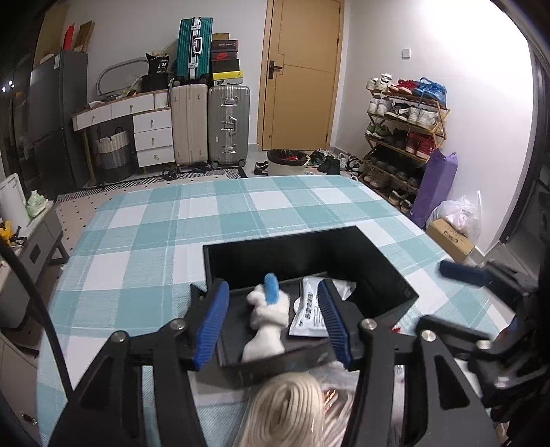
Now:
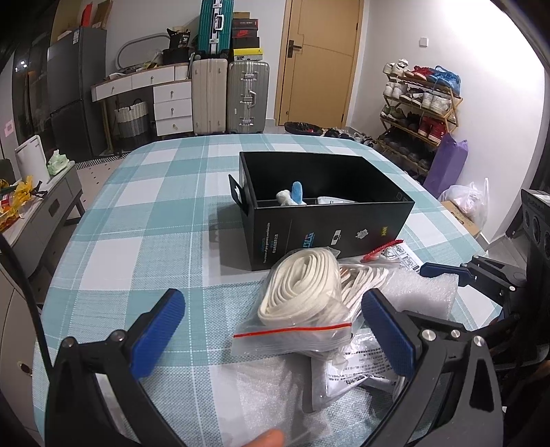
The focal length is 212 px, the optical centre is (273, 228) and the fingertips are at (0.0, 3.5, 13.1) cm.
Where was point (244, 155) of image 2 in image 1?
[209, 250]
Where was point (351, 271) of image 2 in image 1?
[339, 391]
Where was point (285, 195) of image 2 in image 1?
[258, 296]
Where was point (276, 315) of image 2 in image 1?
out of view
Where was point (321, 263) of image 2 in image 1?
[303, 400]
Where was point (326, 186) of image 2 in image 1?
[313, 260]
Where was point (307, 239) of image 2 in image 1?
[288, 367]
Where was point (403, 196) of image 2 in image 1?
[405, 286]
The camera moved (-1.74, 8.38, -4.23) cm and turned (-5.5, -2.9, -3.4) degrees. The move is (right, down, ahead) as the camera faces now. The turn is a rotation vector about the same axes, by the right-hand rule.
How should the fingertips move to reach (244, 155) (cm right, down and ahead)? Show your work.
Same point in image 1: (209, 250)
Lens distortion: small
Without the rotation = (209, 250) rotated by (5.5, 2.9, 3.4) degrees = (220, 226)
Shift in y = 226 - 155 = 71 px
Pixels from centre = 226 - 228 = -2 px
Depth = (focal length × move down - pixels from centre × move ahead) / shift = (212 × 8.38 - (-2) × (-4.23)) / 71 = (1776.56 - 8.46) / 71 = 1768.1 / 71 = 24.9 cm
Right of the camera ≈ -3.6 cm
Down from the camera ≈ -9.0 cm
From the fingertips = (right, down, depth) - fingertips = (-3.6, -9.0, 24.9) - (0.0, 3.5, 13.1) = (-3.6, -12.5, 11.8) cm
Between the fingers? no
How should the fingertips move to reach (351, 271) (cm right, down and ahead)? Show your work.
Same point in image 1: (339, 391)
Lens distortion: too large to triangulate
Estimated depth ≈ 17.1 cm
Right of the camera ≈ 6.7 cm
Down from the camera ≈ 3.7 cm
From the fingertips = (right, down, depth) - fingertips = (6.7, 3.7, 17.1) - (0.0, 3.5, 13.1) = (6.7, 0.2, 4.0) cm
Between the fingers? no
